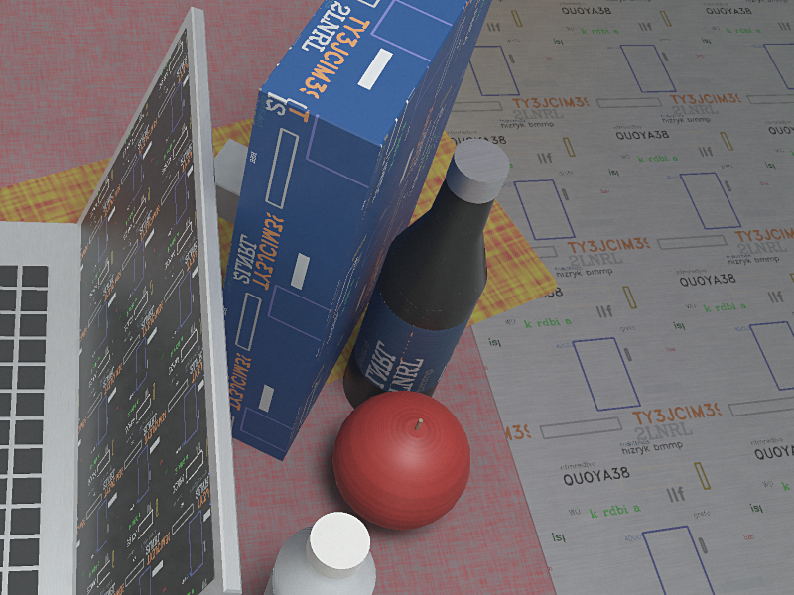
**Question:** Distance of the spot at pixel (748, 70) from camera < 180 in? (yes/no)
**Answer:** Yes.

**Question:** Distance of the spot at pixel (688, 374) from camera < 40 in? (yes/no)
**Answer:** No.

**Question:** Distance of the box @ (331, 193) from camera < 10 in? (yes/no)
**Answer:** No.

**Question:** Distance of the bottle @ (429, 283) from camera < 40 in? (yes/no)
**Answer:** Yes.

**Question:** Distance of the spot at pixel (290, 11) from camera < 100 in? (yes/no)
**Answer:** Yes.

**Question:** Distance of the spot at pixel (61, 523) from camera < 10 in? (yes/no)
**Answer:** No.

